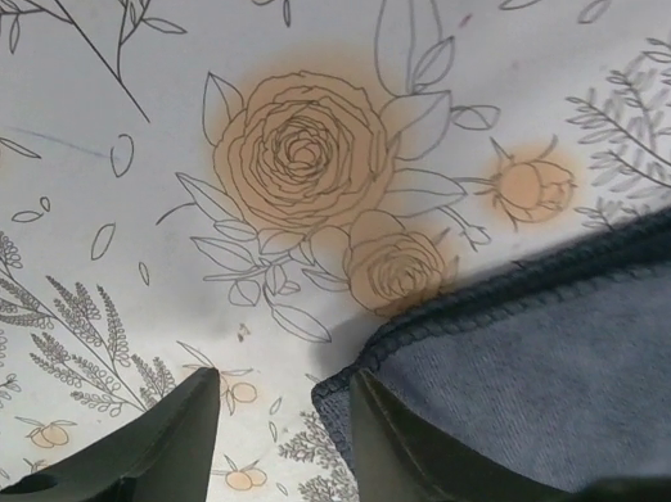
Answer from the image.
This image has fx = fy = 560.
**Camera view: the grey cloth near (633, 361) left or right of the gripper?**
right

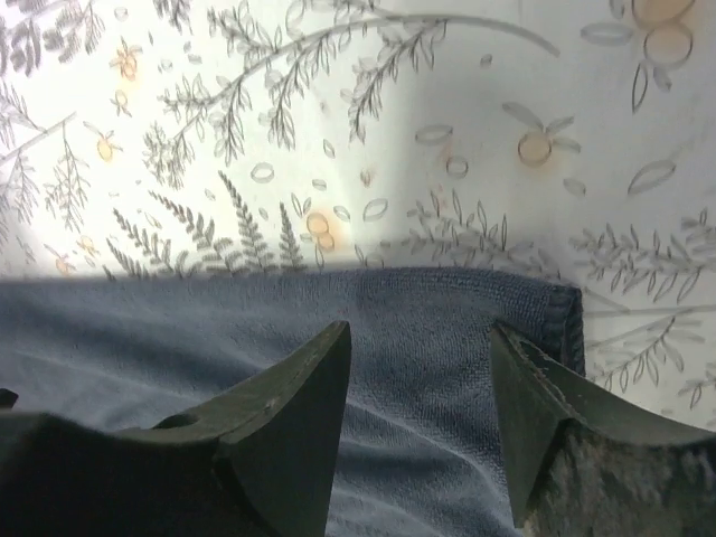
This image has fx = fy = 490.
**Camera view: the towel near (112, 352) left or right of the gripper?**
left

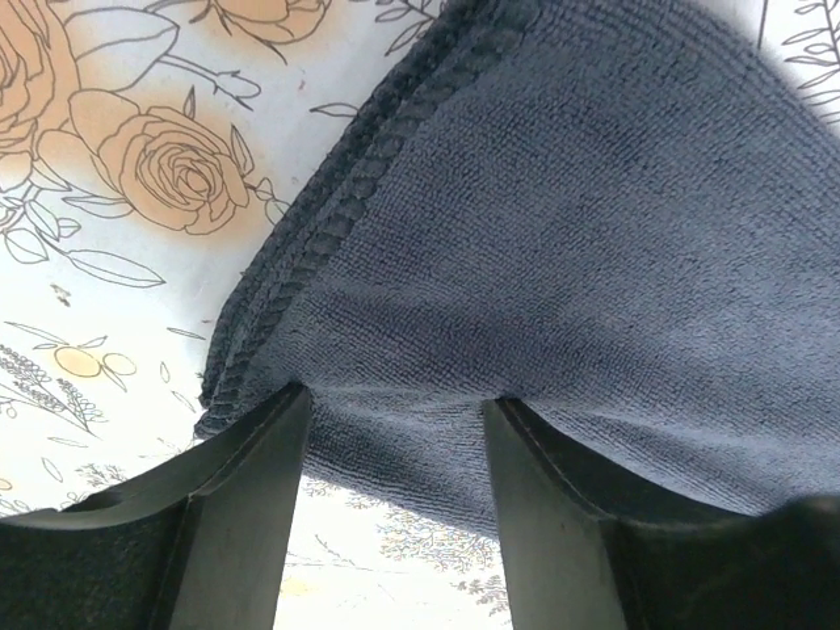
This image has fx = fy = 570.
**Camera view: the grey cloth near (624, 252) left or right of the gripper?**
right

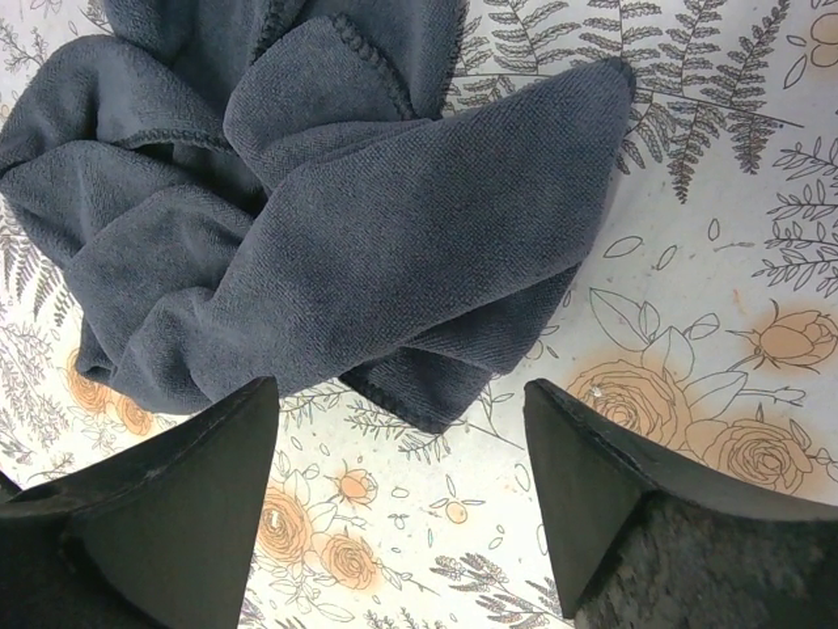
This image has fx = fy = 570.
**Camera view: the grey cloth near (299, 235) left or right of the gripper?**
left

